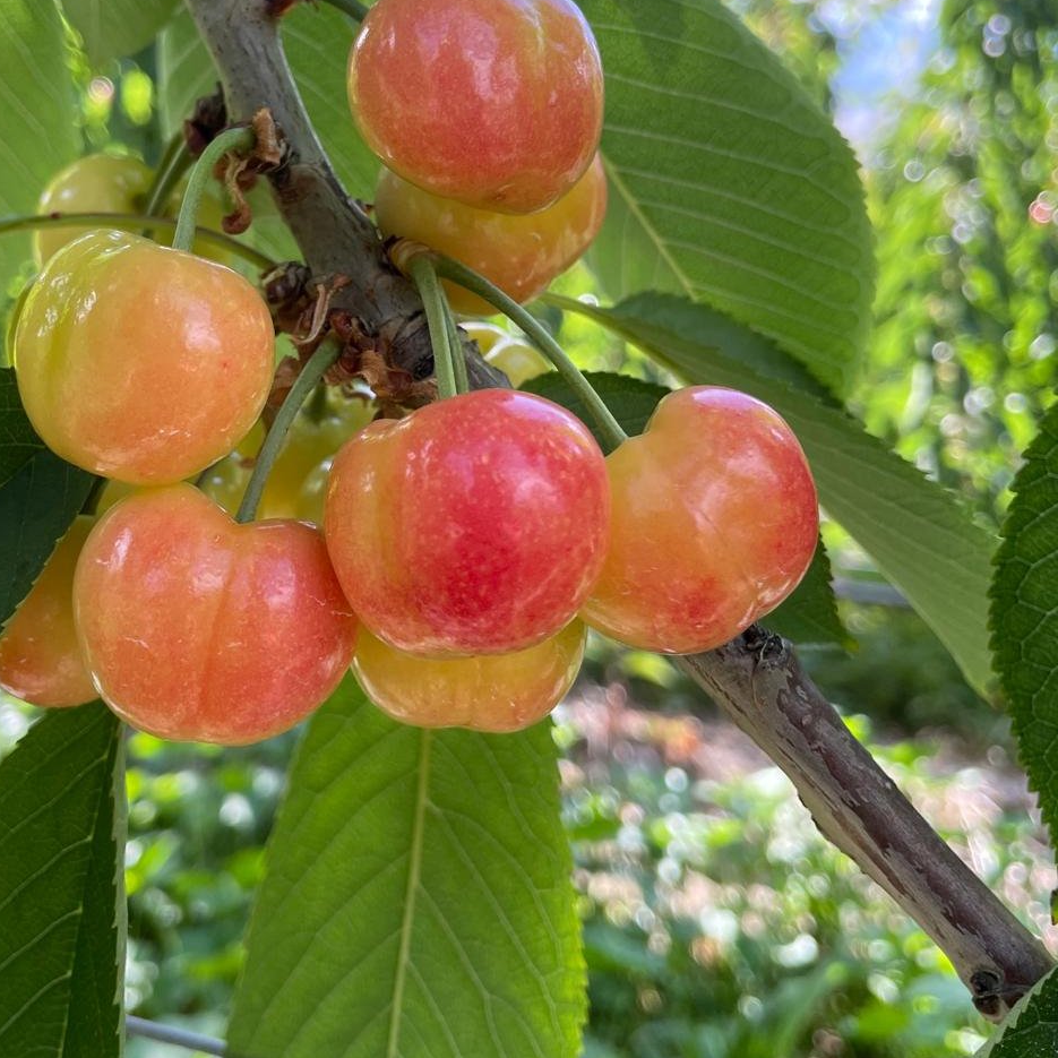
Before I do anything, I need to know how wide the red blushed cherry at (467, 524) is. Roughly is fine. 23mm
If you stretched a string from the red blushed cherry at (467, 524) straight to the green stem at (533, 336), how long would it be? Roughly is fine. 32mm
